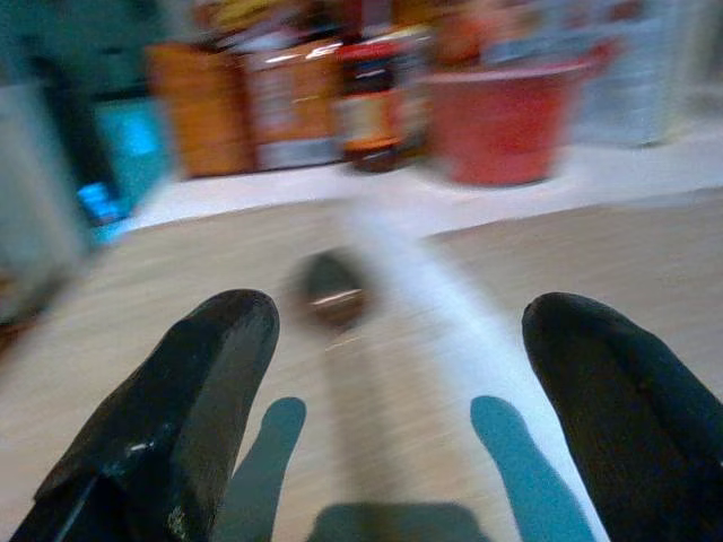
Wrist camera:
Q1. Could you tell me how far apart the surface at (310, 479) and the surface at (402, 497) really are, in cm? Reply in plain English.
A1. The estimated distance from the surface at (402, 497) to the surface at (310, 479) is 2.7 centimeters.

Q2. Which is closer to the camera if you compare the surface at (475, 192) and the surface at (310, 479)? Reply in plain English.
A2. Of the surface at (475, 192) and the surface at (310, 479), the camera is closer to the surface at (310, 479).

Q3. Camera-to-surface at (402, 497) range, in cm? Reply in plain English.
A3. Relative to the camera, the surface at (402, 497) sits at a depth of 12.6 centimeters.

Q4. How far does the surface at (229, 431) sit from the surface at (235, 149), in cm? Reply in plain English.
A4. Taking depth into account, the surface at (235, 149) and the surface at (229, 431) are 40.3 centimeters apart.

